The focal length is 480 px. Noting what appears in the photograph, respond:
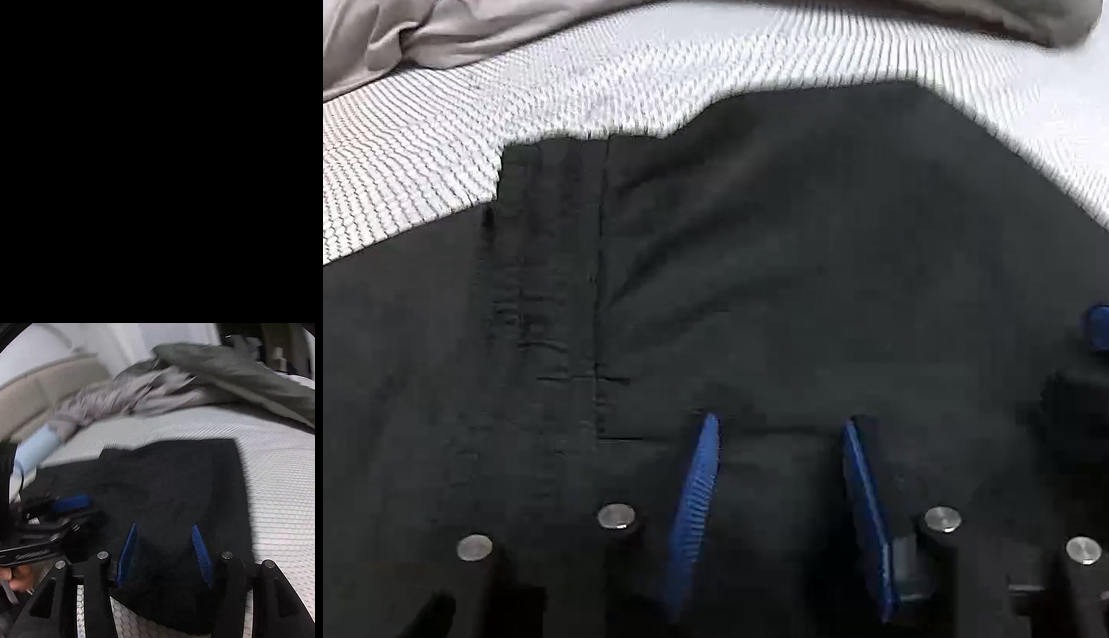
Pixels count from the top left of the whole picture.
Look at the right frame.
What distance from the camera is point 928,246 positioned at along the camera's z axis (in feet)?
0.58

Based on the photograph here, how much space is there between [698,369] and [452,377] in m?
0.09

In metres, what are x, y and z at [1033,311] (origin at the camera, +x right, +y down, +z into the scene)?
(0.121, -0.003, 0.155)

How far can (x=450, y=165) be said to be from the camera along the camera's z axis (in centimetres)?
28.4

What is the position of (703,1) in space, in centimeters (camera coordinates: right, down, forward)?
(-2.8, -39.4, 50.1)

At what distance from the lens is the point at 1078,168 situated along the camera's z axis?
0.28m

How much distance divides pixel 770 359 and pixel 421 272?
0.511 feet

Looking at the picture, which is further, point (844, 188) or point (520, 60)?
point (520, 60)

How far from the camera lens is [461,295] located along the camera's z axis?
0.17 meters

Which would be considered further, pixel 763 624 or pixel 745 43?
pixel 745 43

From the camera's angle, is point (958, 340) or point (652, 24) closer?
point (958, 340)

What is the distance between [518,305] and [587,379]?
41mm

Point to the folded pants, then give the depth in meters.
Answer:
(792, 252), 0.175 meters

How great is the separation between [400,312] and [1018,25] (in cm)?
67.3

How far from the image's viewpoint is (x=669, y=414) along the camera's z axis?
13.6 cm

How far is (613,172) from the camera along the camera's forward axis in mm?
194

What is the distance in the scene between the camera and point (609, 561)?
6.4 cm

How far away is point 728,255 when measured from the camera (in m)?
0.17
